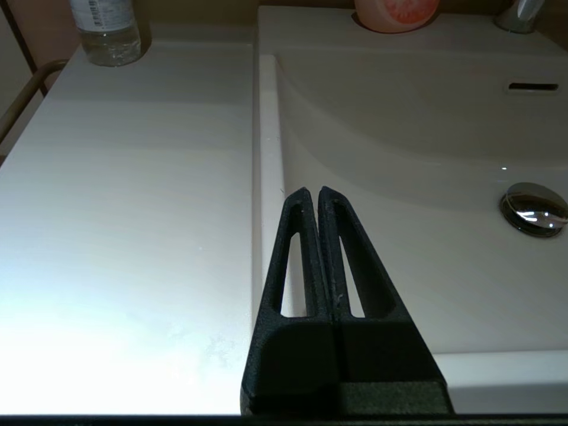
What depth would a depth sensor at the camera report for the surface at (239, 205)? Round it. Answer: The camera is 32 centimeters from the surface at (239, 205).
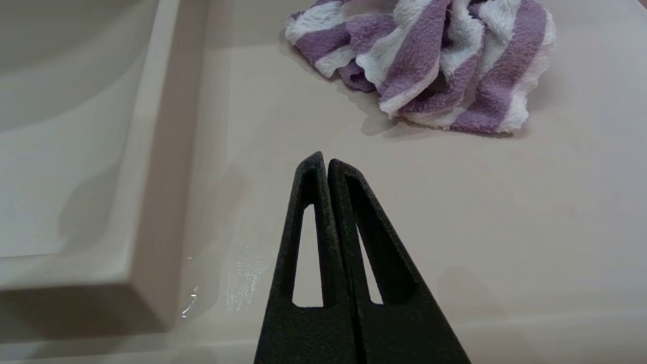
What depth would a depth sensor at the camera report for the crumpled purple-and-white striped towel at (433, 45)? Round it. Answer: The camera is 25 centimeters from the crumpled purple-and-white striped towel at (433, 45).
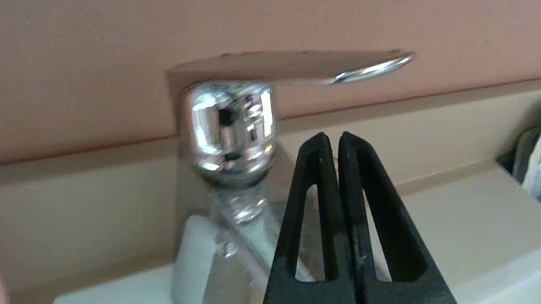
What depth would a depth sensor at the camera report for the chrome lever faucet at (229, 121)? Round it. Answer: The camera is 16 centimeters from the chrome lever faucet at (229, 121).
